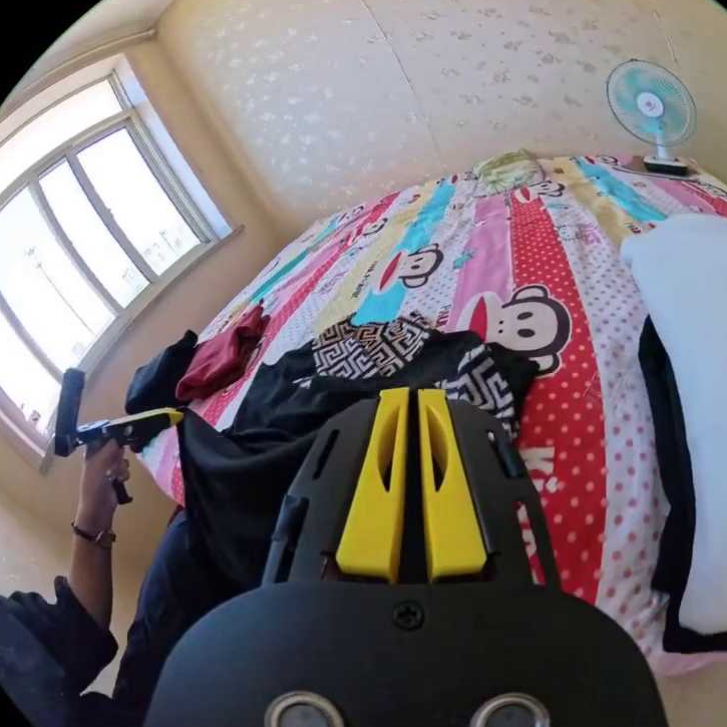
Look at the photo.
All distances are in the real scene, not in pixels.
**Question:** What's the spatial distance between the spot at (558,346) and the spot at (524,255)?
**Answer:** Around 24.7 cm, point to point.

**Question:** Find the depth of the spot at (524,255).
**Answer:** Depth: 43.7 cm.

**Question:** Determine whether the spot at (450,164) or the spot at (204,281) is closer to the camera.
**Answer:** The spot at (450,164) is in front.

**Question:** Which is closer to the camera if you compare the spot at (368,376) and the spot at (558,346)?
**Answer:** The spot at (558,346), it seems.

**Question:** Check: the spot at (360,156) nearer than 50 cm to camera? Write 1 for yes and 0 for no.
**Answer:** 0

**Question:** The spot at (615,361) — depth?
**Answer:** 22.3 cm or so.

